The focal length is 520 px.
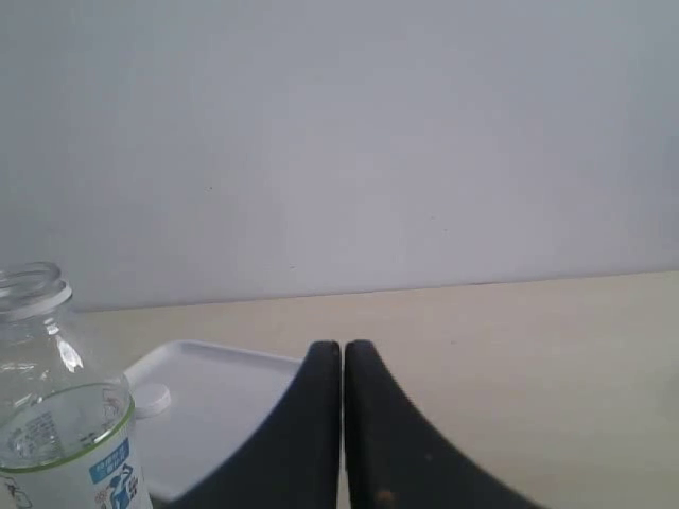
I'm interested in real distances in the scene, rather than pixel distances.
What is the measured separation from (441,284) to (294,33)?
372 millimetres

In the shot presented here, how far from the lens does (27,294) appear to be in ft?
0.822

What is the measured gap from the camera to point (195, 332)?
0.648m

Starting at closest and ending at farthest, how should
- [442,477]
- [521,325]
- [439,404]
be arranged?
[442,477], [439,404], [521,325]

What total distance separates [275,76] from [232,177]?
0.137 meters

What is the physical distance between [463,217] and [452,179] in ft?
0.178

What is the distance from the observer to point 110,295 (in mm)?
736

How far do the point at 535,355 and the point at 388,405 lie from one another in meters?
0.501

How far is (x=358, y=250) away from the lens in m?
0.697

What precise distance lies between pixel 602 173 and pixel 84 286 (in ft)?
2.295

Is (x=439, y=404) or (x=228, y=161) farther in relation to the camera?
(x=228, y=161)

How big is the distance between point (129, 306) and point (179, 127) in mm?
269

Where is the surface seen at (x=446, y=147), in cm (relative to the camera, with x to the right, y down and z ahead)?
(13.3, -10.6, 64.4)

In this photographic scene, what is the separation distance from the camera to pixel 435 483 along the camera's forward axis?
0.204 ft

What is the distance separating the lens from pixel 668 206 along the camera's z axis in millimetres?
668

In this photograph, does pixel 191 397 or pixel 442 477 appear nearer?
pixel 442 477

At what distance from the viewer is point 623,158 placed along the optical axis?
0.645 metres

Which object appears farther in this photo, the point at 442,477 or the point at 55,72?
the point at 55,72

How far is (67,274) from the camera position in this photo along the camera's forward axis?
725 mm

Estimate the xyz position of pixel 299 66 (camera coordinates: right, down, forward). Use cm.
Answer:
(-4.5, -19.6, 61.2)

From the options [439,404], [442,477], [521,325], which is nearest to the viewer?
[442,477]

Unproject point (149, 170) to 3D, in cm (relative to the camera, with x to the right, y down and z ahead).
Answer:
(-24.0, -8.1, 66.8)

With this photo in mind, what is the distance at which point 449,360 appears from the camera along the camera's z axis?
538 millimetres
